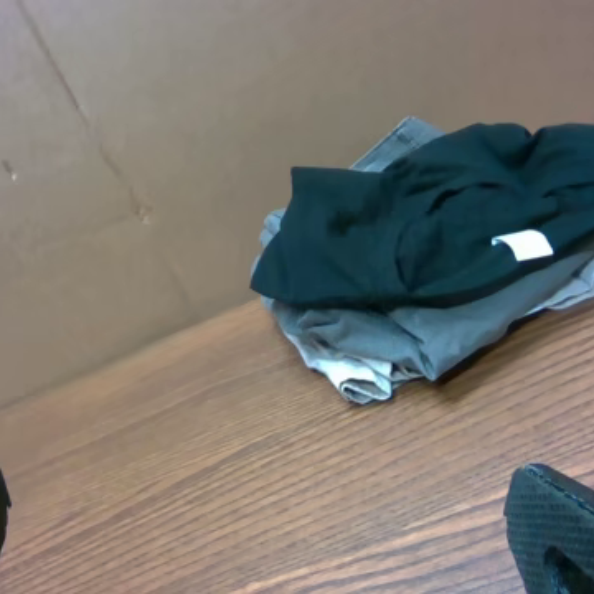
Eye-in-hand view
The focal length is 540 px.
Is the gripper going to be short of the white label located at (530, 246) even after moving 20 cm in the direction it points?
yes

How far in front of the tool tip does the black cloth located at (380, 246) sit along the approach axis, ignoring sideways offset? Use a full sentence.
Counting only the direction the gripper points, the black cloth located at (380, 246) is ahead of the jaw tips by 29.4 cm.

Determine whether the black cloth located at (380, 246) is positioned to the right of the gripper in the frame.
yes

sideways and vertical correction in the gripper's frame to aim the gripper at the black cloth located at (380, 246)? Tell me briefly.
Go 8.7 cm right and 5.7 cm down.

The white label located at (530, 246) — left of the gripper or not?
no

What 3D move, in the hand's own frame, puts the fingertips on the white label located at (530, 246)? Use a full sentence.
The gripper should go 18.2 cm right, 4.8 cm down and 26.8 cm forward.

